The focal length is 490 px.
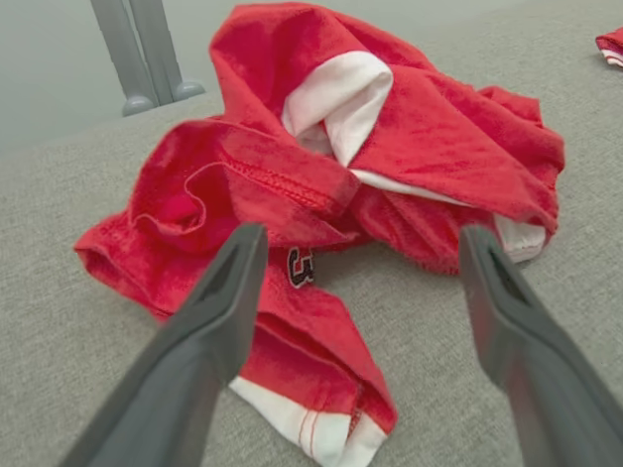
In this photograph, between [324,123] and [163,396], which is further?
[324,123]

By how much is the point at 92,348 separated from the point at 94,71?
0.49 meters

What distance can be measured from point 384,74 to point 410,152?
0.098 ft

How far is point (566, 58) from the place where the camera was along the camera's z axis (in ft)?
1.19

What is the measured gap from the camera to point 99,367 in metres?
0.19

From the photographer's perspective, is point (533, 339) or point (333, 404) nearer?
point (533, 339)

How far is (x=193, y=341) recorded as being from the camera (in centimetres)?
7.9

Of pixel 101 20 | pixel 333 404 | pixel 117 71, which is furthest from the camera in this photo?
pixel 117 71

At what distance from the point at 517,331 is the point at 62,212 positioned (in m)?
0.25

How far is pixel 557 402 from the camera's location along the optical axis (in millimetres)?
65

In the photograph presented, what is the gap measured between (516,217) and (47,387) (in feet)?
0.61

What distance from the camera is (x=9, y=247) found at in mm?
247

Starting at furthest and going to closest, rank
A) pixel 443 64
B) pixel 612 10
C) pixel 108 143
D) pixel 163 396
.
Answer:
pixel 612 10 > pixel 443 64 > pixel 108 143 > pixel 163 396

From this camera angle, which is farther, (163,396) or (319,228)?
(319,228)

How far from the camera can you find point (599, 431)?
0.06 m

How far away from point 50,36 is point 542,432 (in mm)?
630

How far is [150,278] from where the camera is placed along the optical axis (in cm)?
18.0

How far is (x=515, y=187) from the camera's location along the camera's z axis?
177 mm

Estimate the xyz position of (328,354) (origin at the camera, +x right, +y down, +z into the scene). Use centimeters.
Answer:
(0.6, 4.0, 16.2)

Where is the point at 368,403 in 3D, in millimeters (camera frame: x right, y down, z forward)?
(19, 56, 162)

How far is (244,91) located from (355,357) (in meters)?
0.10

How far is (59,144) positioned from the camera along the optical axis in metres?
0.33

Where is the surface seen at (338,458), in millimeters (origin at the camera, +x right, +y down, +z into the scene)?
(9, 72, 158)
